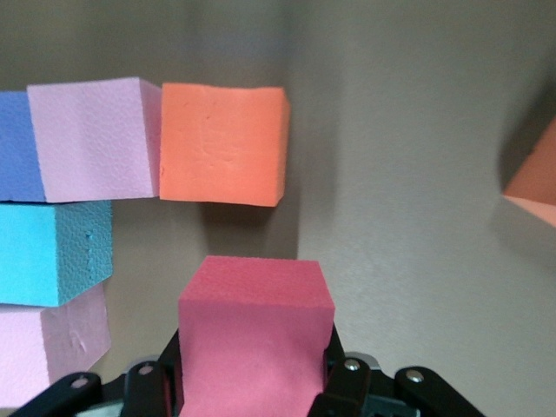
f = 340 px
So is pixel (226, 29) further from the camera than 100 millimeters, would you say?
Yep

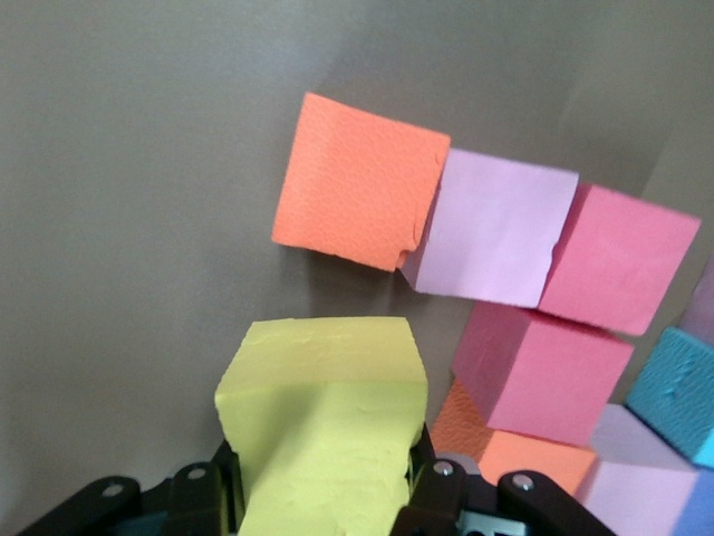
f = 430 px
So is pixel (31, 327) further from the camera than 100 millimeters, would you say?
Yep

